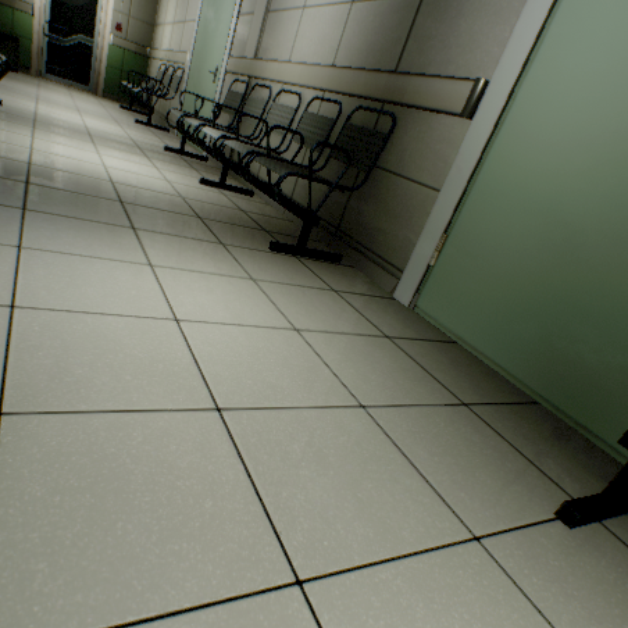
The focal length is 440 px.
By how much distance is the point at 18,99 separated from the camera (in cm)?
520

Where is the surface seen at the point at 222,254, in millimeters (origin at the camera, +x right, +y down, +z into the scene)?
(-501, -311, 2392)

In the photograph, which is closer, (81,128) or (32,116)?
(32,116)

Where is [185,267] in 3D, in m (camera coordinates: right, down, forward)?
(-0.60, -0.21, 2.03)

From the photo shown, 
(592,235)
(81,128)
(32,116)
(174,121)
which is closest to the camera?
(592,235)

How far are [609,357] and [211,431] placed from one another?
1.55m

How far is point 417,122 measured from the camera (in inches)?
110

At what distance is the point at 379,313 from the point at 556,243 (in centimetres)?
83

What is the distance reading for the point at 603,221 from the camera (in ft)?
6.11

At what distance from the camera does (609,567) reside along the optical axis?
1.15 m

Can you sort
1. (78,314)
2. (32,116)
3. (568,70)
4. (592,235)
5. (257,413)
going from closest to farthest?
1. (257,413)
2. (78,314)
3. (592,235)
4. (568,70)
5. (32,116)

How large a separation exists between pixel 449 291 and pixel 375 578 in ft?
5.88

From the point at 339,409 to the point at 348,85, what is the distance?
276 cm

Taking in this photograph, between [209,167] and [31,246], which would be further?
[209,167]

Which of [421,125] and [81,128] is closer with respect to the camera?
[421,125]

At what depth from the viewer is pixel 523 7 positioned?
2.29 meters

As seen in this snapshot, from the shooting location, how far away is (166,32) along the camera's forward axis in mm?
8450

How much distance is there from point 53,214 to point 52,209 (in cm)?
9

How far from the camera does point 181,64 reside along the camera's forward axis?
7372 mm

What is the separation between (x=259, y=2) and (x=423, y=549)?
5.47 meters

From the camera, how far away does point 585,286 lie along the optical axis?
1885 millimetres

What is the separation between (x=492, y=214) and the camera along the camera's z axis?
2.27 m

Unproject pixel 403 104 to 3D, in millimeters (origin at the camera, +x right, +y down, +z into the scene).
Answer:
(527, -1256, 2841)
